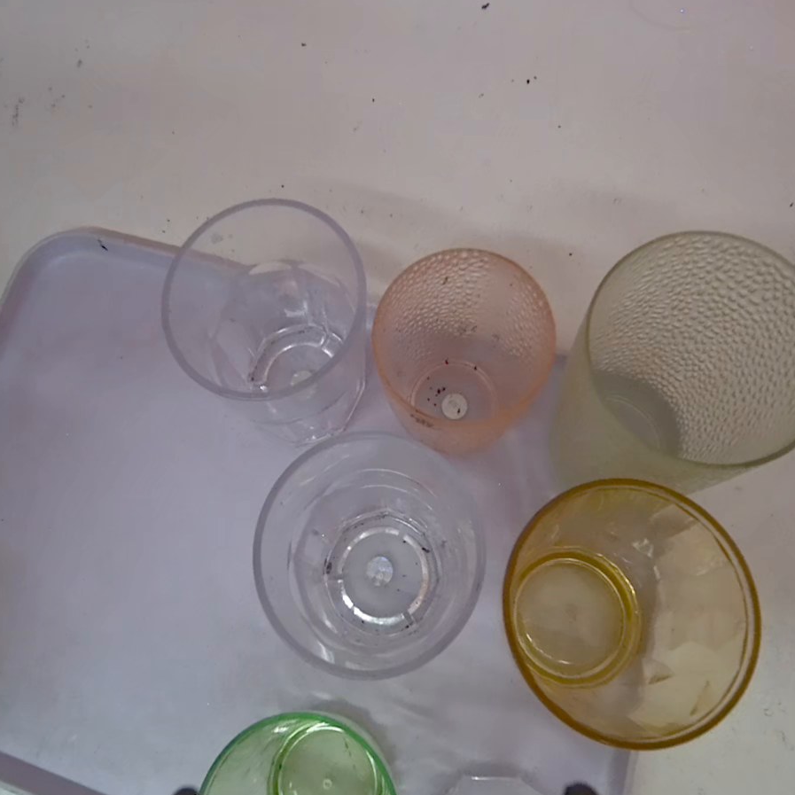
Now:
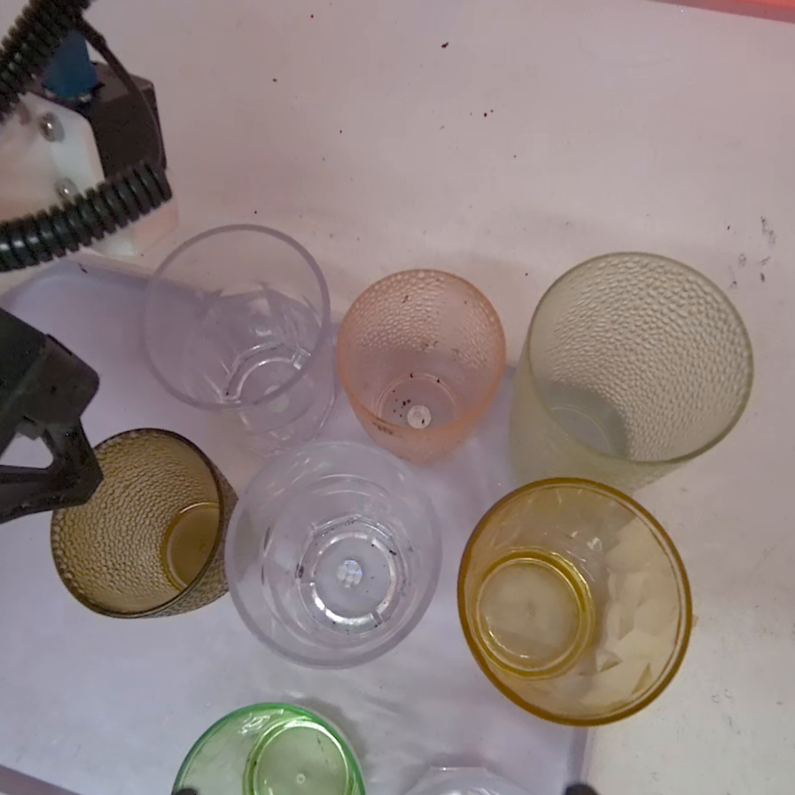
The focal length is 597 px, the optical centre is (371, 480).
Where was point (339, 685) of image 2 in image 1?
[367, 687]
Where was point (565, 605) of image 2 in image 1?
[609, 610]
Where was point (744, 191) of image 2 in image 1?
out of view
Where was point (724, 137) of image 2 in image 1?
[787, 107]
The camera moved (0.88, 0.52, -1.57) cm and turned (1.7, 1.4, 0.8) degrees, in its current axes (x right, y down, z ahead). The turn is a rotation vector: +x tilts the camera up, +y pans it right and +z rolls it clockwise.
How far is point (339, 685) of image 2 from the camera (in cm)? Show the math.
In image 1: (367, 687)
Lens distortion: small, but non-square pixels can throw off triangulation
Depth by eye ≈ 29.9 cm
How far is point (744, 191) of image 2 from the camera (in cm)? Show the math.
In image 1: out of view, so can't triangulate
Depth by eye ≈ 36.0 cm
